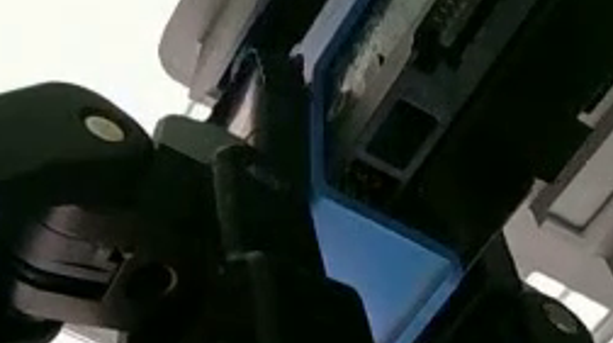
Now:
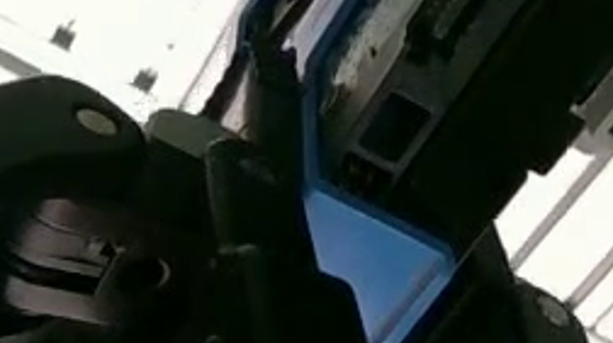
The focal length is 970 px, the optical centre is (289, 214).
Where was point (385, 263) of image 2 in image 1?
moved
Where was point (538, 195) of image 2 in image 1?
out of view
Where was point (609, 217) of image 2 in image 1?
out of view
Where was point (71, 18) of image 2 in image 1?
out of view
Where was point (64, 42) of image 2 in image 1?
out of view
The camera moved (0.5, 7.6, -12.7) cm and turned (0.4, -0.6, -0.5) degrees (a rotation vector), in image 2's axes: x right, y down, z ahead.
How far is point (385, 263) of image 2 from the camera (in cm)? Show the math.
Same point in image 1: it moved, so can't triangulate
Depth by eye ≈ 11.9 cm
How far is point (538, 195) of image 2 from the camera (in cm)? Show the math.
Same point in image 1: out of view, so can't triangulate
Depth by eye ≈ 45.9 cm
